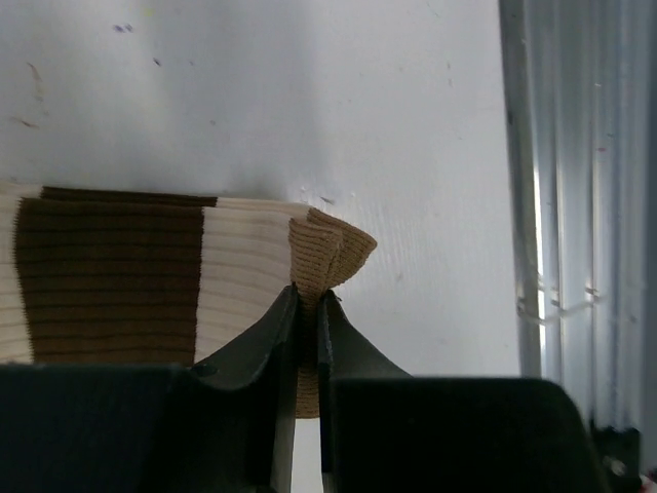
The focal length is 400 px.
Need depth of the spot at (617, 22) from the camera.
1: 14 cm
2: 37 cm
3: 60 cm
4: 23 cm
Answer: 4
Could you check if the spot at (203, 114) is closer to the camera than 8.4 cm?
1: Yes
2: No
Answer: 2
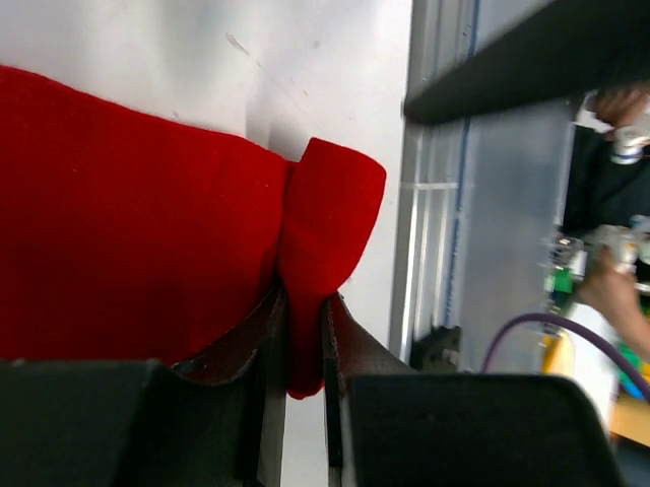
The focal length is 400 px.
Need depth of the spot at (66, 56) from the camera.
1: 5 cm
2: 9 cm
Answer: 2
Could you check if the spot at (504, 210) is closer to the camera than 69 cm?
1: Yes
2: No
Answer: 1
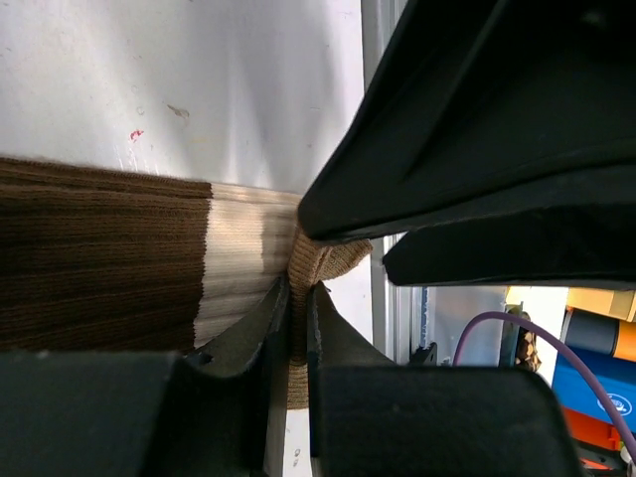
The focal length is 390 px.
Need depth of the spot at (508, 450) from the camera.
1: 3 cm
2: 6 cm
Answer: 1
Could you check if the spot at (274, 224) is closer to the camera than 9 cm?
1: Yes
2: No
Answer: 2
